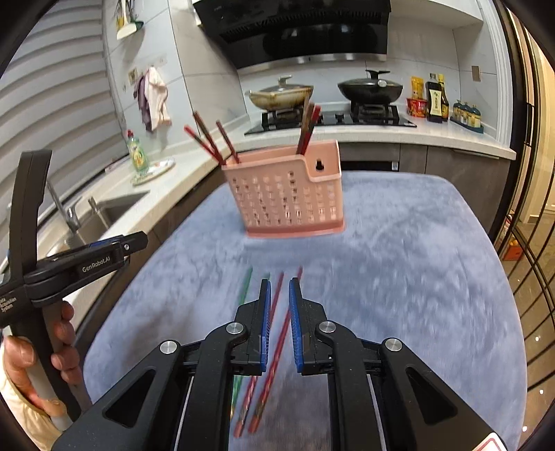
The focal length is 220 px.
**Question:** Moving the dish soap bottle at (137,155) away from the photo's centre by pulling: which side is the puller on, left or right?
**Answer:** Left

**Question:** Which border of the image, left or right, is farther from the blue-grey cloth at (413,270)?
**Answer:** Left

